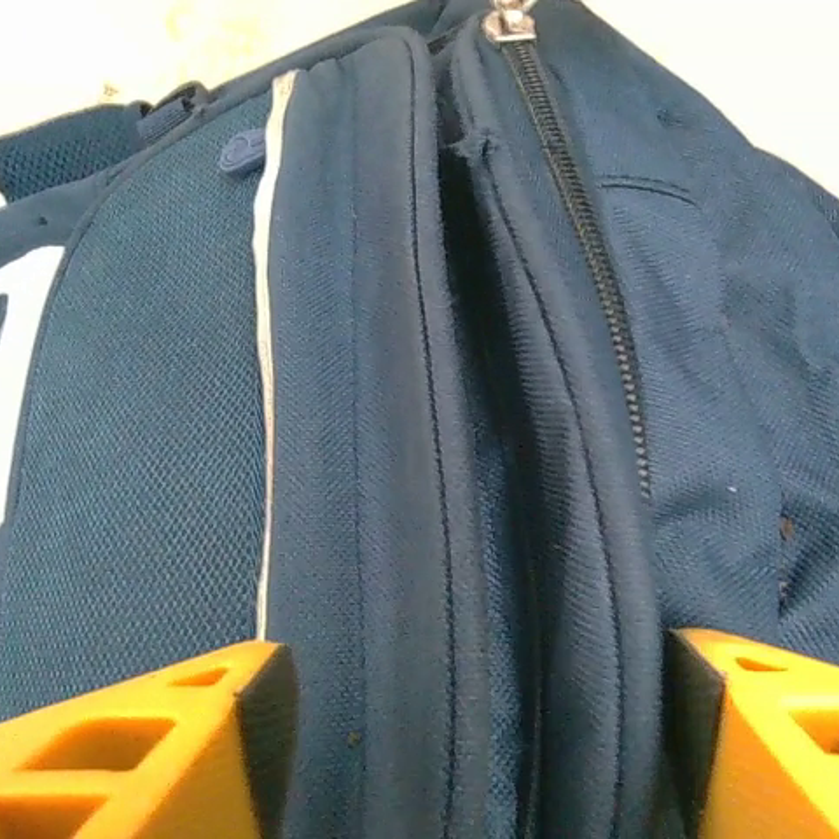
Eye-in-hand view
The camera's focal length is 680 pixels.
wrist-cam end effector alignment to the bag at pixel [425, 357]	left 7mm, up 36mm
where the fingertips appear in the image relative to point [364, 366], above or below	below
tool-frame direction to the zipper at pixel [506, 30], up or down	up
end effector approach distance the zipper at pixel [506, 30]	75mm
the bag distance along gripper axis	24mm
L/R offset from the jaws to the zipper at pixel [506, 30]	right 6mm
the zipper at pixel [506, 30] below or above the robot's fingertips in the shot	above
